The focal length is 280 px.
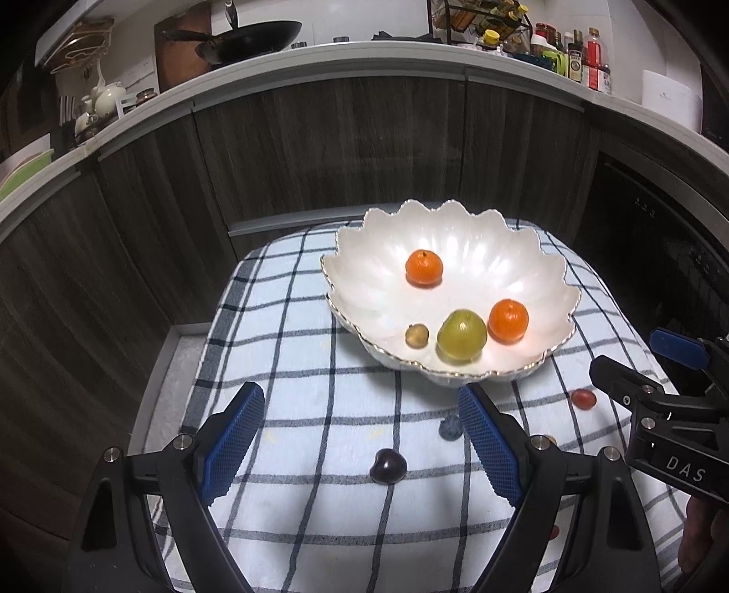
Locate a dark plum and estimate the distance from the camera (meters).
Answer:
(387, 464), 0.185 meters

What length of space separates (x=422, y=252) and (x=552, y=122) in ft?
1.863

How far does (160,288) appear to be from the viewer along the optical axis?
75.4 centimetres

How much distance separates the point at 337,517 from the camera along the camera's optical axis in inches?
6.76

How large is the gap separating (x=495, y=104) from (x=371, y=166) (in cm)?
32.8

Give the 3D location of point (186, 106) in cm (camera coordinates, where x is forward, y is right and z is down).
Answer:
(39.7, -38.1, -44.5)

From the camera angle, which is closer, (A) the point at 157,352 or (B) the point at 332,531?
(B) the point at 332,531

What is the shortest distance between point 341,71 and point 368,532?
2.223ft

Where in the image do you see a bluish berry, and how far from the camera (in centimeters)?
(450, 428), 21.0 centimeters

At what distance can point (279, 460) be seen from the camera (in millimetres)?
207

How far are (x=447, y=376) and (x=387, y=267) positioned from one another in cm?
20.5

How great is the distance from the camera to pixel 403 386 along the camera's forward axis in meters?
0.255

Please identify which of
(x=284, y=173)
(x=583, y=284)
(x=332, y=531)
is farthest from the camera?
(x=284, y=173)

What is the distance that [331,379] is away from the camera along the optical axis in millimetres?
263

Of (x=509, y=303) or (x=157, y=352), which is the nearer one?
(x=509, y=303)

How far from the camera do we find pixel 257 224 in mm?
643

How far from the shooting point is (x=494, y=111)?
1.486 feet

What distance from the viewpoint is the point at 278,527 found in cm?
16.3

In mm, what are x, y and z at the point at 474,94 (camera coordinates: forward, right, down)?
(428, 242, -461)
